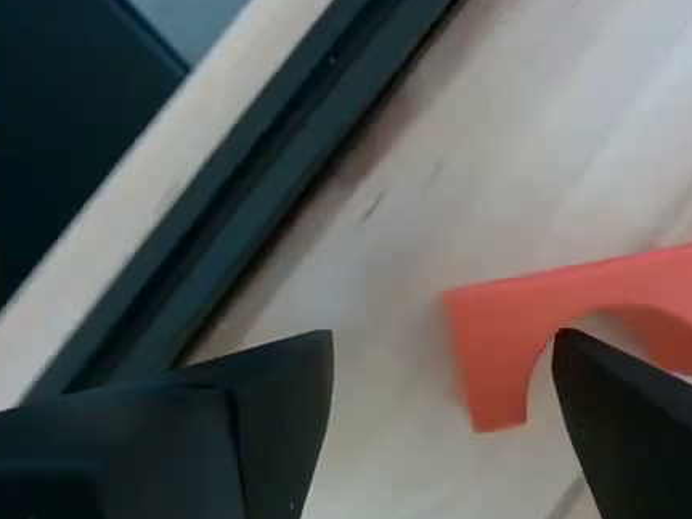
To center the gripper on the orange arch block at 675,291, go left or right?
right

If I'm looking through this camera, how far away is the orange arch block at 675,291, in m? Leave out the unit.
0.099

